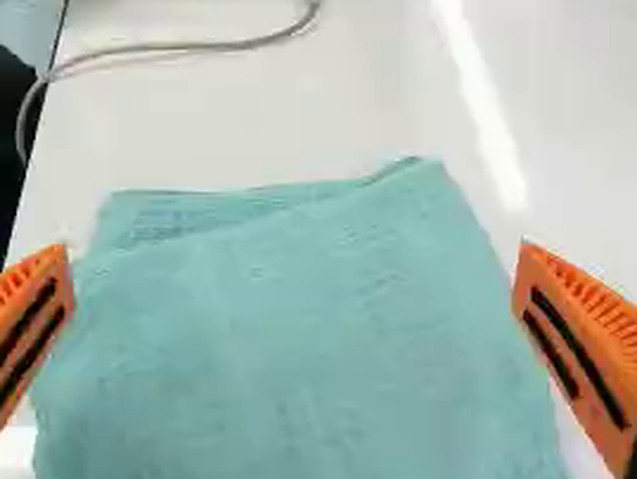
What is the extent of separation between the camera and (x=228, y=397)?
21.7 cm

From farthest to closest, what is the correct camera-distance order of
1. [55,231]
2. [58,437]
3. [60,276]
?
1. [55,231]
2. [58,437]
3. [60,276]

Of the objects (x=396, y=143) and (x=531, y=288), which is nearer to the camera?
(x=531, y=288)

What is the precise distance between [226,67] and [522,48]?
17.4 cm

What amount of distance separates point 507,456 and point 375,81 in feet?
0.616

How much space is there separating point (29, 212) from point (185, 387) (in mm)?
120

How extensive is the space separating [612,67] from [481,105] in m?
0.086

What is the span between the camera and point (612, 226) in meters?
0.275

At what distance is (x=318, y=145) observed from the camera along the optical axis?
0.287m

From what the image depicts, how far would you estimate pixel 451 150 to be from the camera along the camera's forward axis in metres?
0.290

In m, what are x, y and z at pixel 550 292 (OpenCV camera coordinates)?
(0.064, 0.014, 0.167)

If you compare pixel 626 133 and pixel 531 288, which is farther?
pixel 626 133

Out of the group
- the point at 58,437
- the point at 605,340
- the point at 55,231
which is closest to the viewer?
the point at 605,340

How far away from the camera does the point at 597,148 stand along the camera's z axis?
0.969ft

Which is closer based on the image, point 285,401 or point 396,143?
point 285,401

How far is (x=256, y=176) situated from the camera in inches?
10.89

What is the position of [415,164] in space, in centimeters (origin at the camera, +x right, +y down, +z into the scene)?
(4.7, -3.7, 27.9)

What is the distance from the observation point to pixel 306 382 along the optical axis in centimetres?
22.2

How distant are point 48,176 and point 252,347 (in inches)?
5.40

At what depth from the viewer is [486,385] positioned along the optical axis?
228 mm

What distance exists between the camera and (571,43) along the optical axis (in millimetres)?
330

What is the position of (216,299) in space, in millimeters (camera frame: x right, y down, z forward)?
(-42, 23, 233)

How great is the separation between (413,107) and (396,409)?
15.5cm
